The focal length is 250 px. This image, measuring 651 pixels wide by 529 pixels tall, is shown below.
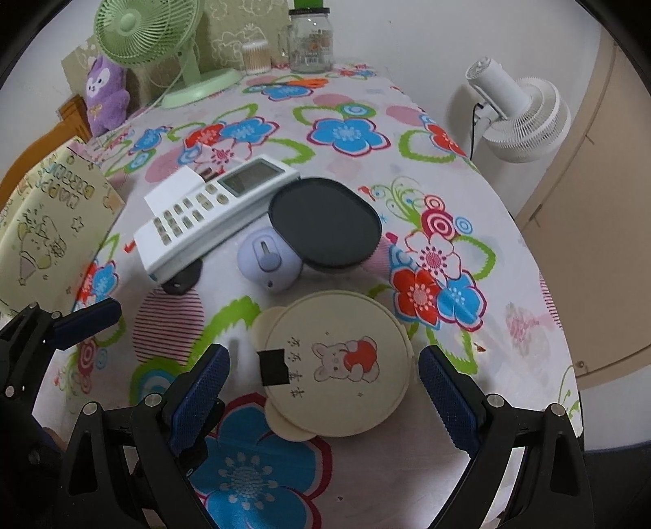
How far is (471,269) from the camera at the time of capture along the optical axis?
14.4 cm

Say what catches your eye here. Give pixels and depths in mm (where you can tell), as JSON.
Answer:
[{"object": "white fan", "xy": [517, 118]}, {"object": "black oval dish", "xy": [326, 222], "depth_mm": 143}, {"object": "small black disc", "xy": [183, 279], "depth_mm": 140}, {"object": "lavender round gadget", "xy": [267, 261], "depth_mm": 137}, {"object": "cream round bear-eared lid", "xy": [338, 366], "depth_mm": 111}, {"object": "white remote", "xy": [212, 212], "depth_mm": 140}]

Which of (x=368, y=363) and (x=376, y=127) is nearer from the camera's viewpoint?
(x=368, y=363)

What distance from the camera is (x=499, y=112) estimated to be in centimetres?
38.3

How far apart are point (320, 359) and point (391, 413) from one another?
4.2 cm

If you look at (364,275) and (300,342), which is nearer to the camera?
(300,342)

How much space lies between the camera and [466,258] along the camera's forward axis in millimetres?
148

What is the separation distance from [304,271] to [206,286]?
0.061 m

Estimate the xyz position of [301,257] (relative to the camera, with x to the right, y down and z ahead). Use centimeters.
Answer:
(-1.2, -1.2, 13.7)

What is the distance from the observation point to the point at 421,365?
0.354ft

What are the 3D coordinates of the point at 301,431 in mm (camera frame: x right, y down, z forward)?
(-10, 69, 98)

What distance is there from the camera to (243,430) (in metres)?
0.104

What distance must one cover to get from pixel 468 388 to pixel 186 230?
161 mm

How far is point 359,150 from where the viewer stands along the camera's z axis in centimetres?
20.4

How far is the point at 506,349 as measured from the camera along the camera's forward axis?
118 millimetres

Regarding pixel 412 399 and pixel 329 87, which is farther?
pixel 329 87

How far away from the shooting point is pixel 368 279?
0.142 m

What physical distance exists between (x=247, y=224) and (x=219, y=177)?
0.145 feet
